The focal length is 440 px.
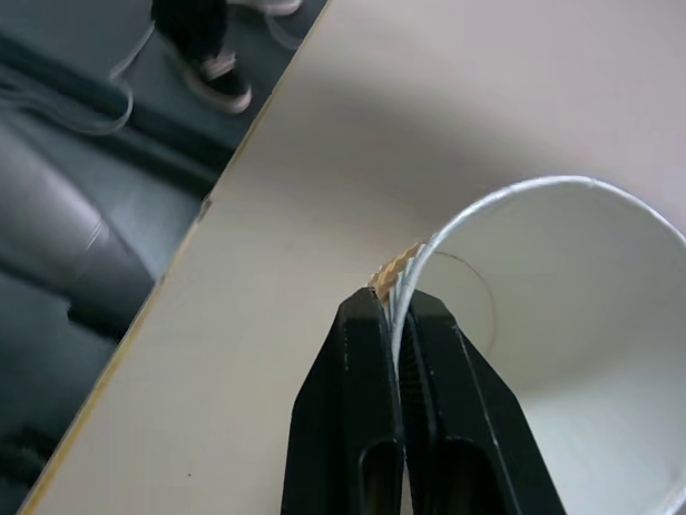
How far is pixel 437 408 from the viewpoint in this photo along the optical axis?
0.201ft

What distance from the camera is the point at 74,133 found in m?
0.895

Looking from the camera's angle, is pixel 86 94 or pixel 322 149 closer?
pixel 322 149

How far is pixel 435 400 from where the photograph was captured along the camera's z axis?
6.2 cm

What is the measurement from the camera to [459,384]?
6.4 centimetres

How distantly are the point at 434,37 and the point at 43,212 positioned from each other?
0.993 ft

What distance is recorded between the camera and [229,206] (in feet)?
0.623

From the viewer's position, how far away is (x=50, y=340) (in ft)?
2.670

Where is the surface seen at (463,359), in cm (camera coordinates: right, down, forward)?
(1.8, 1.6, 6.7)

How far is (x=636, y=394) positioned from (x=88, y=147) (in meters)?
1.027

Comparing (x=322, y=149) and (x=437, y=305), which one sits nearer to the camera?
(x=437, y=305)

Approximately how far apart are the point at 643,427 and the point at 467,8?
0.847 feet

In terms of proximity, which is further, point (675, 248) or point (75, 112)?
point (75, 112)

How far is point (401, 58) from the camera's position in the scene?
0.795 ft

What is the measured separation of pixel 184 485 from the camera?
15.4 centimetres

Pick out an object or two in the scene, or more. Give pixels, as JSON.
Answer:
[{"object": "paper cup", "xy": [566, 357]}]

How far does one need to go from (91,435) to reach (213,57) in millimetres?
980

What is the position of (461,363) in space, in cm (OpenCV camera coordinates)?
(1.8, 1.6, 6.7)
